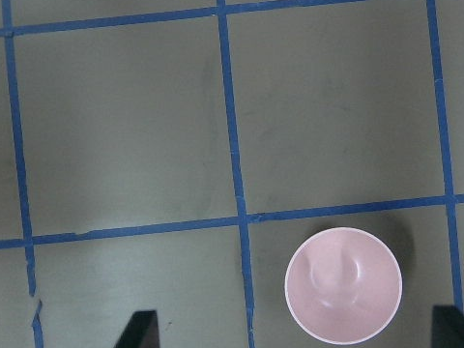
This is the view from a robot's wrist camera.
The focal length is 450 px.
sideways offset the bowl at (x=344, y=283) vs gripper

Right by 81 millimetres

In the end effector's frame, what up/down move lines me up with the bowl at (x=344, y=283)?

Down by 119 millimetres

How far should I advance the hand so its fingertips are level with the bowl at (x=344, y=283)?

332 millimetres

